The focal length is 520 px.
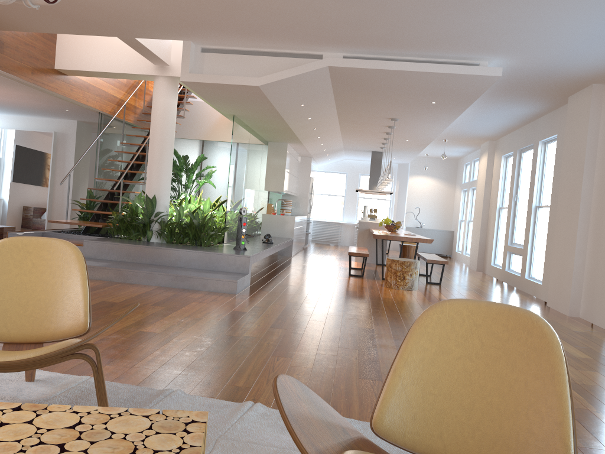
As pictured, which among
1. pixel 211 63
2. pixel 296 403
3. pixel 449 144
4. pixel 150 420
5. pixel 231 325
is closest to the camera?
pixel 150 420

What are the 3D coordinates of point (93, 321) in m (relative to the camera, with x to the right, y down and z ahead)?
(-1.58, 0.71, 3.95)

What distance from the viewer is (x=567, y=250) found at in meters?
6.33

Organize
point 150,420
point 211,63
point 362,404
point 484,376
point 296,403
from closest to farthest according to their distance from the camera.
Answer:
point 150,420
point 296,403
point 484,376
point 362,404
point 211,63

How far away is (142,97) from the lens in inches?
390

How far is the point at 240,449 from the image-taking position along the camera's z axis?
2078 millimetres

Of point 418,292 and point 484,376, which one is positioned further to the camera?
point 418,292

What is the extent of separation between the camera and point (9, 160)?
1050cm

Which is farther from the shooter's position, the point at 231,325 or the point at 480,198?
the point at 480,198

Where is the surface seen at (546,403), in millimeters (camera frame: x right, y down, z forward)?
(682, 493, 1463)

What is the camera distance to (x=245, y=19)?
16.1 feet

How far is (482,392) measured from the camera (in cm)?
157

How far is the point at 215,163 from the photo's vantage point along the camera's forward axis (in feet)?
37.3

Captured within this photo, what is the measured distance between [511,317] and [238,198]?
23.0ft

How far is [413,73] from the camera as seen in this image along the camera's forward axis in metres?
5.60

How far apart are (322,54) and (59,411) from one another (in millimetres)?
5207

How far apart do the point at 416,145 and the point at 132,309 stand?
9.66 m

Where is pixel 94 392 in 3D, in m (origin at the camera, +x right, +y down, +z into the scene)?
(-1.02, 0.81, 2.56)

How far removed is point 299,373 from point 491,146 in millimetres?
8902

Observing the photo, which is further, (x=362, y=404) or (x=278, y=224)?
(x=278, y=224)

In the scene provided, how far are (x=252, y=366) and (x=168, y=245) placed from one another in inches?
152

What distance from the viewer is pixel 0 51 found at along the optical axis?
6.02 m

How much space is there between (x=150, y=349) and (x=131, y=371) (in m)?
0.45
